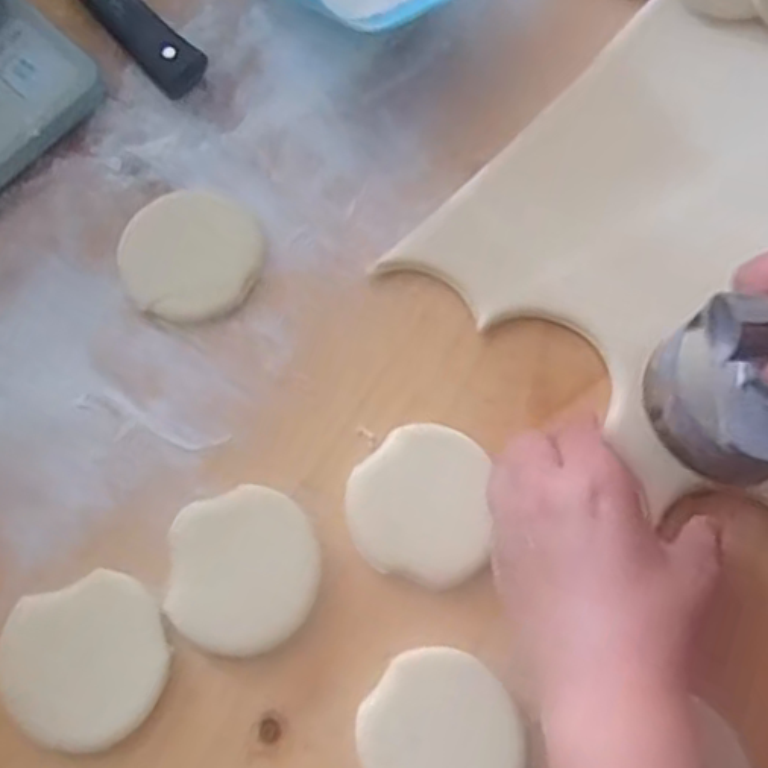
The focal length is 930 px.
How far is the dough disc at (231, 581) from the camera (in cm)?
41.4
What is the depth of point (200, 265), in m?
0.474
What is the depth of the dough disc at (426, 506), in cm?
43.1
